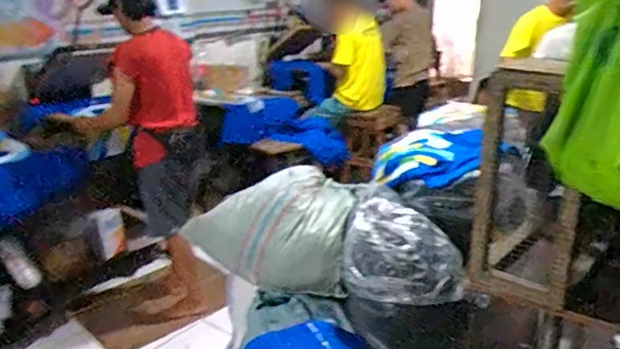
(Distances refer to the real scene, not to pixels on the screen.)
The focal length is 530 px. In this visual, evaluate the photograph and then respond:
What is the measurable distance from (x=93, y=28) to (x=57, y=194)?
837 mm

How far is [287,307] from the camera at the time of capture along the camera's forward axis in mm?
1730

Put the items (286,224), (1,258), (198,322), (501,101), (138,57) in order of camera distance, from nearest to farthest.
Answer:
(501,101) → (286,224) → (138,57) → (1,258) → (198,322)

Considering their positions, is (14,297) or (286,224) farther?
(14,297)

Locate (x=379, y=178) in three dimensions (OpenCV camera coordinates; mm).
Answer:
(291, 18, 2219)

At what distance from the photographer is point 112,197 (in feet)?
9.076

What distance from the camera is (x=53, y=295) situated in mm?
2613

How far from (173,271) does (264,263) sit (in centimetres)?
127.1

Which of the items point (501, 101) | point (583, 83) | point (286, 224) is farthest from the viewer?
point (286, 224)

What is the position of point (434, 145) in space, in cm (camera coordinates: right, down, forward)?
(53.3, -12.3, 226.0)

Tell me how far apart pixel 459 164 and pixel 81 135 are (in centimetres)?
168.6

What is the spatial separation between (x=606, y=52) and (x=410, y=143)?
56.51 inches

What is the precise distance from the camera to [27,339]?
2.491m

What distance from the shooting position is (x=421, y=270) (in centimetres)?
153.0

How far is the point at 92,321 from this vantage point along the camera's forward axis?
2.651m

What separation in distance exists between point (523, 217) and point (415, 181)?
1.474ft

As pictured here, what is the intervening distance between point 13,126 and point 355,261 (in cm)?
162.3

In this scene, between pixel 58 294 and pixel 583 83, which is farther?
pixel 58 294

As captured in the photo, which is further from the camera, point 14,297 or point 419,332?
point 14,297

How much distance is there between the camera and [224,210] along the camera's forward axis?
1.933 meters

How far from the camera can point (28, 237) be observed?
2.475 meters

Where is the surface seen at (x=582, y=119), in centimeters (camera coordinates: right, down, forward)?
(52.4, -10.5, 101.2)

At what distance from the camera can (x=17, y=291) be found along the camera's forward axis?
2430 mm
